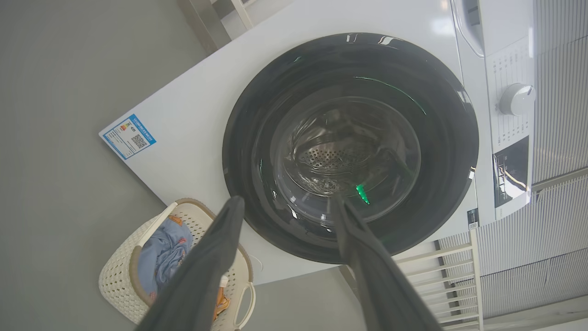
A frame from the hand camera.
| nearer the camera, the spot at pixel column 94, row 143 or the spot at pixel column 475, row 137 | The spot at pixel column 475, row 137. |
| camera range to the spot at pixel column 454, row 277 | 1.945 m. |
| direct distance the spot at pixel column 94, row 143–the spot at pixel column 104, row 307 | 0.342 m. |
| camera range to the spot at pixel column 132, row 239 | 0.420 m. |
